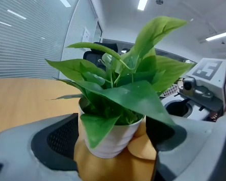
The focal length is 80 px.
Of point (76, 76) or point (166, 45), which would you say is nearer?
point (76, 76)

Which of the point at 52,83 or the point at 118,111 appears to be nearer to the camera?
the point at 118,111

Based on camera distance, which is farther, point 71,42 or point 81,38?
point 81,38

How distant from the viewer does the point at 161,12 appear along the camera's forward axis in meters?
1.610

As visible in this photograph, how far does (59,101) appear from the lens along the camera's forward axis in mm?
279

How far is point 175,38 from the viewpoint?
243.9 cm

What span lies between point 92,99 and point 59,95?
33.6 centimetres

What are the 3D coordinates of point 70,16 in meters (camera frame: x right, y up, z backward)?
(-0.693, 1.136, -0.786)

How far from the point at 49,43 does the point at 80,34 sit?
2.796 ft

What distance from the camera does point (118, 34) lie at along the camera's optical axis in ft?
8.908

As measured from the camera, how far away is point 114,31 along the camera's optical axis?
8.793ft

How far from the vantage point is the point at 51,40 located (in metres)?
0.689

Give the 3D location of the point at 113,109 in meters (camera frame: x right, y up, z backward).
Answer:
(0.001, -0.021, -0.083)

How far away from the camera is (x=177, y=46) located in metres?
2.590

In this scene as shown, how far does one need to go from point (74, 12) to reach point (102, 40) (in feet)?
7.894

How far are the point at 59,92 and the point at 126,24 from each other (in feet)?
11.749

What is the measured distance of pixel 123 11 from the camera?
2.033 m
